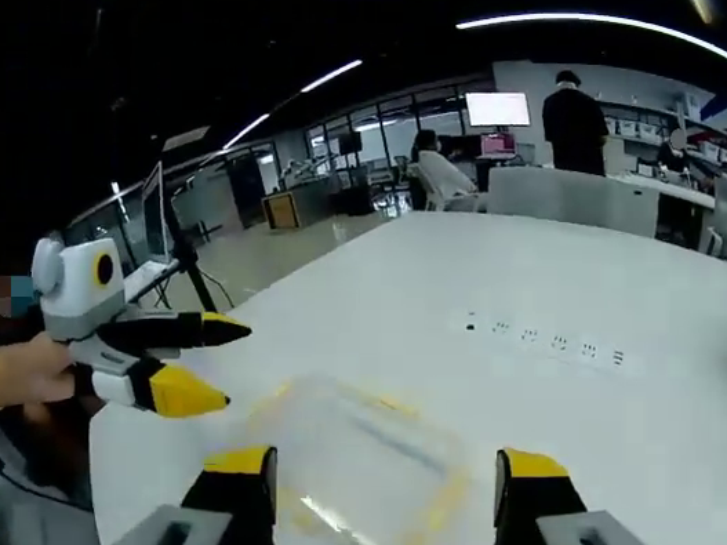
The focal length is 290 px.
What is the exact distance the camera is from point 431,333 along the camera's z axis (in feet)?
1.255

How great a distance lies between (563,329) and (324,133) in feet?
19.375

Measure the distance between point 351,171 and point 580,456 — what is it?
5379 mm

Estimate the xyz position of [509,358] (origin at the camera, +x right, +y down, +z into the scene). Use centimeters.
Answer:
(17.3, 9.8, 30.2)

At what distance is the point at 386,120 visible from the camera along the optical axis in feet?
16.897

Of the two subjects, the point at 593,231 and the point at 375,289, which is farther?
the point at 593,231

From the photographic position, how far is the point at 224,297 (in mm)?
2778

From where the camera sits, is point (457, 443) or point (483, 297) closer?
point (457, 443)

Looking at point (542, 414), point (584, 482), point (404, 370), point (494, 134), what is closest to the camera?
point (584, 482)

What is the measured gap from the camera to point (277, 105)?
4.332 metres

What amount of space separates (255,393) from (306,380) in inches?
2.95

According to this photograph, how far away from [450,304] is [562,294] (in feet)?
0.628

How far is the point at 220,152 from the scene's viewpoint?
16.737 ft

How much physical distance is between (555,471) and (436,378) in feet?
0.815

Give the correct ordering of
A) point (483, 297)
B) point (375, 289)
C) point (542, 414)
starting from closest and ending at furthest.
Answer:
point (542, 414), point (483, 297), point (375, 289)

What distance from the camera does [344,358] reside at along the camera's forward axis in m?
0.376

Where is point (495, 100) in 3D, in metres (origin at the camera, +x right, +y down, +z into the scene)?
(1.192, -1.691, 2.196)

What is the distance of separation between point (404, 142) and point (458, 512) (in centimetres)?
572.9

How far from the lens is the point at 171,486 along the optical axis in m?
0.211

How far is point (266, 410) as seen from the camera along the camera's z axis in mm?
311

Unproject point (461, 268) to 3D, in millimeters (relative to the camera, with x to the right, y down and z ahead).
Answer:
(192, -11, 551)

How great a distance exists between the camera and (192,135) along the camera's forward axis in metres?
3.812

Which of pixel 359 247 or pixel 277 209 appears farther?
pixel 277 209
